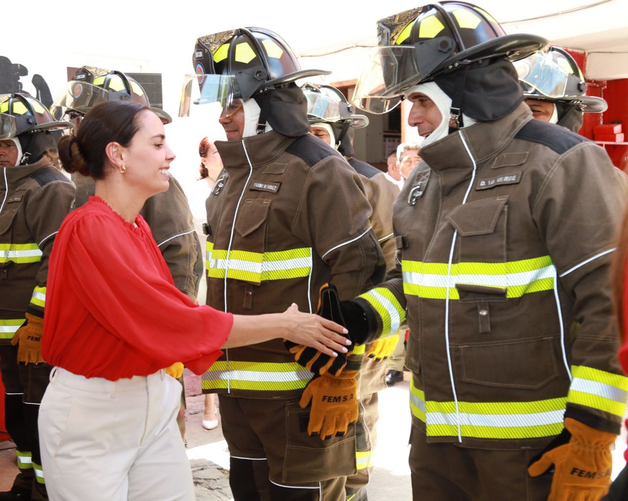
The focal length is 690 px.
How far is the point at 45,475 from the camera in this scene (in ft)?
7.15

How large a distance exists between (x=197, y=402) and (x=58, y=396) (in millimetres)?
3883

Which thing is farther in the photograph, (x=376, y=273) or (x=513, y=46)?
(x=376, y=273)

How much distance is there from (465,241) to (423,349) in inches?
14.6

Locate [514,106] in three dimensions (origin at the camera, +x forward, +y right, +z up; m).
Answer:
(2.14, 0.62, 0.45)

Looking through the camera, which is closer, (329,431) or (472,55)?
(472,55)

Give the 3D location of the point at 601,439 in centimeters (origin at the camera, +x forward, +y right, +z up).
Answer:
(174, 73, -48)

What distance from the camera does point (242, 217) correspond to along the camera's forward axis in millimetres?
2803

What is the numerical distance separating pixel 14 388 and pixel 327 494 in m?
2.32

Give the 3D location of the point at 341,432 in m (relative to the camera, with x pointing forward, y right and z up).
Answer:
(2.71, 0.11, -0.71)

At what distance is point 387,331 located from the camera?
2.51 meters

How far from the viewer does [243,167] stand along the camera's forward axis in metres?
2.92

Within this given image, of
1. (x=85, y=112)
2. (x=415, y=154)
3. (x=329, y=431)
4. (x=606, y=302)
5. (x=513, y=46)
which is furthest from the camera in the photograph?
(x=415, y=154)

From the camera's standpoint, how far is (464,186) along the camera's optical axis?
7.08 feet

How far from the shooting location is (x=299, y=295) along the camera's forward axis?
2762 millimetres

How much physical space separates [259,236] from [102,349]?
2.72 feet

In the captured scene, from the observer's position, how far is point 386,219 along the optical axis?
14.4ft

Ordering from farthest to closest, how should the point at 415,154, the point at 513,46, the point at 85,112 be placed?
the point at 415,154 → the point at 85,112 → the point at 513,46

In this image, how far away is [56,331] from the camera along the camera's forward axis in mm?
2189

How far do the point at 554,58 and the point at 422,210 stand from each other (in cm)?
196

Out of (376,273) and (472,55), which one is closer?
(472,55)

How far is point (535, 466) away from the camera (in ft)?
6.23

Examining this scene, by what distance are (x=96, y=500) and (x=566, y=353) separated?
146 centimetres
